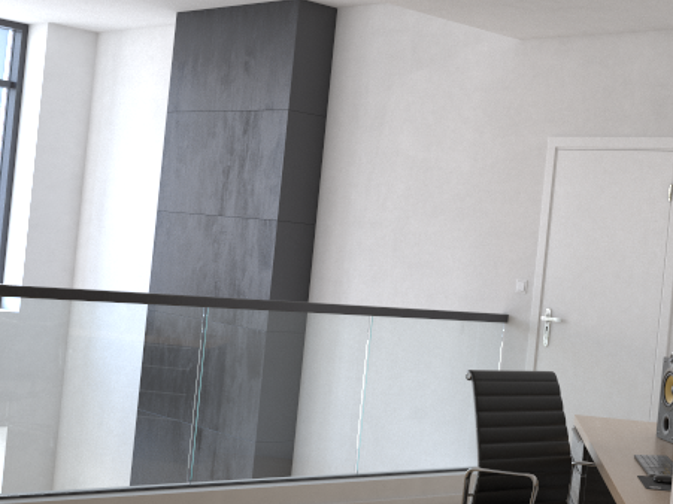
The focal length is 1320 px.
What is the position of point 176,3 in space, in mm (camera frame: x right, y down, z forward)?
(-1120, -1765, 9628)

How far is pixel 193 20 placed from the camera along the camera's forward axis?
32.2ft

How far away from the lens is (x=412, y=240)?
27.1 feet

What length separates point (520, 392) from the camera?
4882mm

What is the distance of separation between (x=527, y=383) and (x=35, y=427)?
220 cm

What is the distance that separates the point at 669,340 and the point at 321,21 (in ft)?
11.6

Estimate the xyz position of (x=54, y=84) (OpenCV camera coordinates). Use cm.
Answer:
(-231, -139, 1136)

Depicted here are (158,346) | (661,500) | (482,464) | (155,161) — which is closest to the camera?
(661,500)

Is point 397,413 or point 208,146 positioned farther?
point 208,146

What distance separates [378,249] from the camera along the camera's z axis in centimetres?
851

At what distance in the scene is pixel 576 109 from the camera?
7.27 metres

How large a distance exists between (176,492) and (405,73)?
3.38 m

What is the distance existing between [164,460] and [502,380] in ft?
6.67

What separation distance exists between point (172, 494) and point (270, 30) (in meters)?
3.90

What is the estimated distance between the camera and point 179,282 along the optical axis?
9.70 meters

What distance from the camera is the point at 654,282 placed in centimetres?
676

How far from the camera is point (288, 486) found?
21.6ft

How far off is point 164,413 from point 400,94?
10.1ft

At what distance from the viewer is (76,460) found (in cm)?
597

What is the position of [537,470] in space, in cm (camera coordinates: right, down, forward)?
(74, 81, 486)

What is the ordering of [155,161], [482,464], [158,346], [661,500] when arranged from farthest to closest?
[155,161], [158,346], [482,464], [661,500]

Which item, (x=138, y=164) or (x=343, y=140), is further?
(x=138, y=164)
